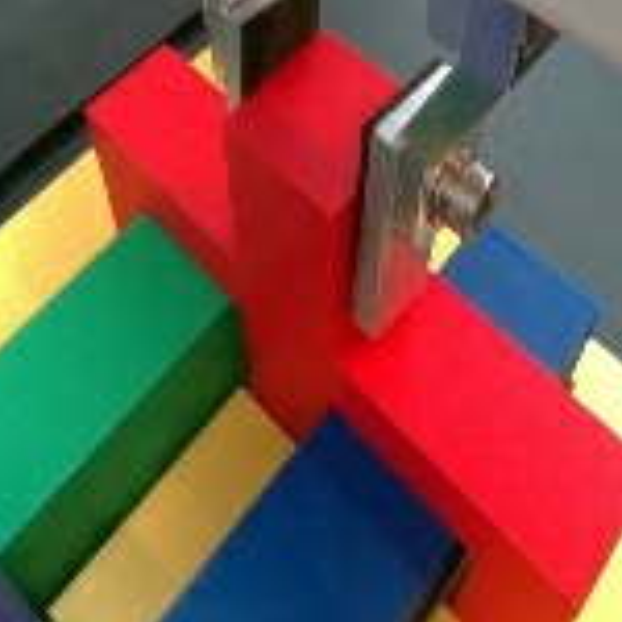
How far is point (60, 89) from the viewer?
12.63 inches

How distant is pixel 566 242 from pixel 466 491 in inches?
7.36

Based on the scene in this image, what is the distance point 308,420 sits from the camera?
0.553ft

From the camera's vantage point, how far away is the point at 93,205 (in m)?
0.228

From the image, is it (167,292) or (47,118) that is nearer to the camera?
(167,292)

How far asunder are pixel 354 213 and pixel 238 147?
0.026 metres

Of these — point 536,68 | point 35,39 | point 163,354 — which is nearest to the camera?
point 163,354

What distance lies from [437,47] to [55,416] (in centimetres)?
26.6

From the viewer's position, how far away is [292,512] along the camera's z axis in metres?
0.143

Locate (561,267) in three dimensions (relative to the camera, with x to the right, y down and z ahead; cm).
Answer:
(10.7, -1.4, 28.3)

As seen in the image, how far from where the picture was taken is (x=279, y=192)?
0.127 m

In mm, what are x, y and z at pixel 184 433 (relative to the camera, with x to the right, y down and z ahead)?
(-36, 26, 183)

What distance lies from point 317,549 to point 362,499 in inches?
0.54

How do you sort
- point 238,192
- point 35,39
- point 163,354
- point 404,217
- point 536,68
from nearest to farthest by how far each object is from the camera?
1. point 404,217
2. point 238,192
3. point 163,354
4. point 35,39
5. point 536,68

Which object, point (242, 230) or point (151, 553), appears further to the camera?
point (151, 553)

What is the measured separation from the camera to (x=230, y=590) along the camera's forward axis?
13.5 cm

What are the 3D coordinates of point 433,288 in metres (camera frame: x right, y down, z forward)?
(0.028, -0.004, 0.152)

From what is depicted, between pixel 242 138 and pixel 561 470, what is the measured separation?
8.0cm

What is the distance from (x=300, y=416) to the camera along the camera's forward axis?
0.562 ft

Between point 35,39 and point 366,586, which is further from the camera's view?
point 35,39

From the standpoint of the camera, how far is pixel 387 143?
0.109 meters

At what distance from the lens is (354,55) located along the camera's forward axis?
13.9 centimetres

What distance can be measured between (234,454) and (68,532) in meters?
0.047
